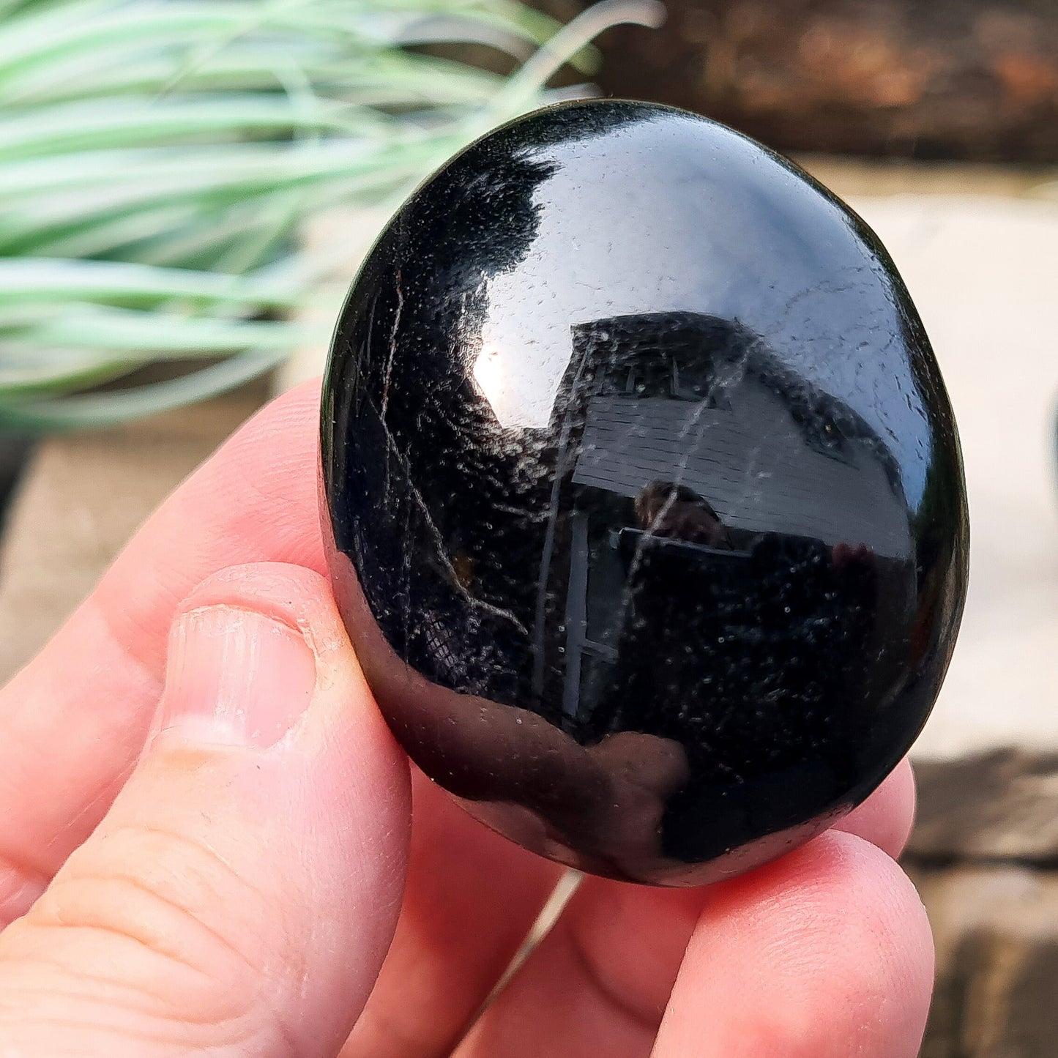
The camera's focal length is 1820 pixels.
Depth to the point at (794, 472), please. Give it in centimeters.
roughly 13.8 cm

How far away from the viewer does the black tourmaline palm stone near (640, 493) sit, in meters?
roughly 0.137 m

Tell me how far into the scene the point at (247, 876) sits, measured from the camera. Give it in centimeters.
roughly 14.9 cm

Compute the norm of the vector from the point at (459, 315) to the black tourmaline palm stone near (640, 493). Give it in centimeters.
roughly 2.1 cm

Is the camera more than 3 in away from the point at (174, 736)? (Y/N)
Y

